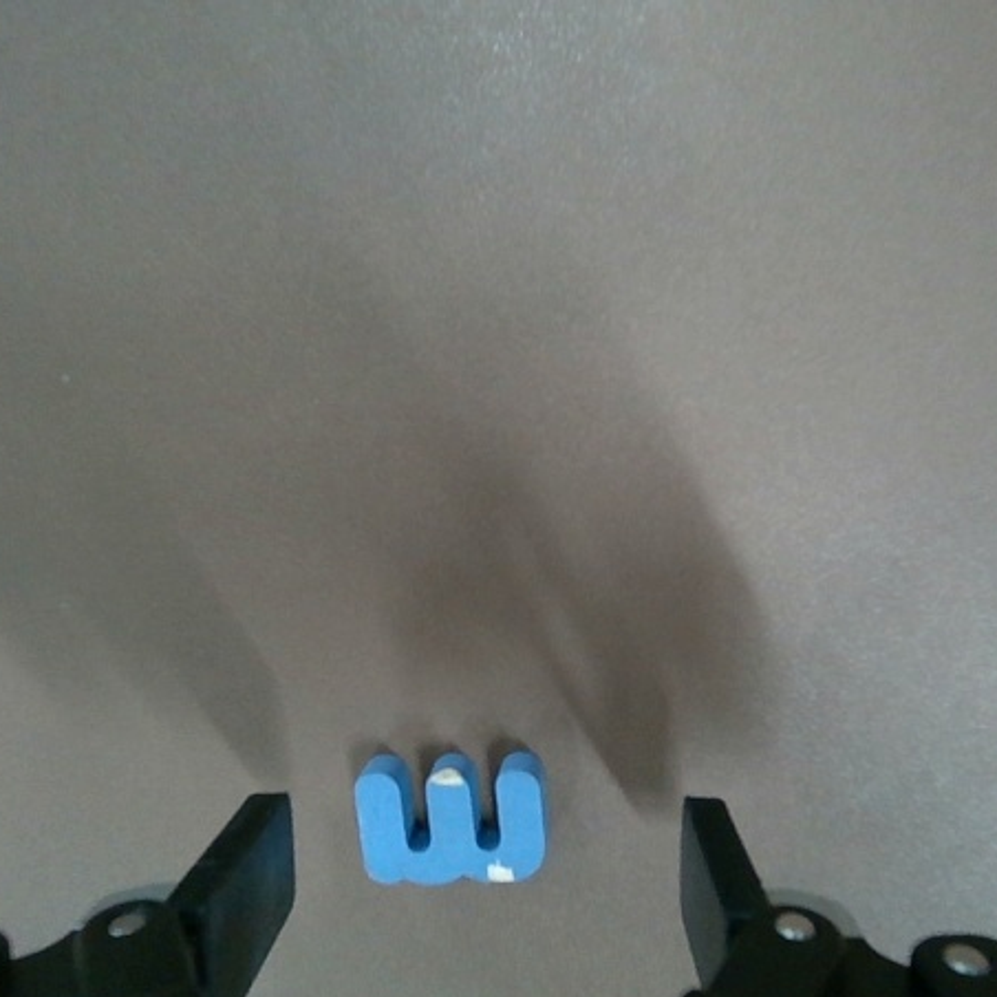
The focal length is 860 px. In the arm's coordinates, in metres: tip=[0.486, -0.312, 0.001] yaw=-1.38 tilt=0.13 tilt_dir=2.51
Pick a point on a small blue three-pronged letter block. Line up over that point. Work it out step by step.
Small blue three-pronged letter block: at (455, 815)
Spot straight below the gripper: (485, 859)
Error right in the picture ≈ -0.005 m
Error up in the picture ≈ 0.010 m
Picture right, in the arm's axes = (cos(yaw), sin(yaw)) = (cos(-1.38), sin(-1.38)) = (0.190, -0.982)
Picture up, in the arm's axes = (-sin(yaw), cos(yaw)) = (0.982, 0.190)
Move = error right × picture right + error up × picture up = -0.005 × (0.190, -0.982) + 0.010 × (0.982, 0.190) = (0.009, 0.007) m
Goal = tip + move = (0.486, -0.312) + (0.009, 0.007) = (0.495, -0.305) m
Length of the move = √(0.009² + 0.007²) = 0.011 m
Lined up before the move (within 0.02 m)? 0.011 < 0.02, so yes
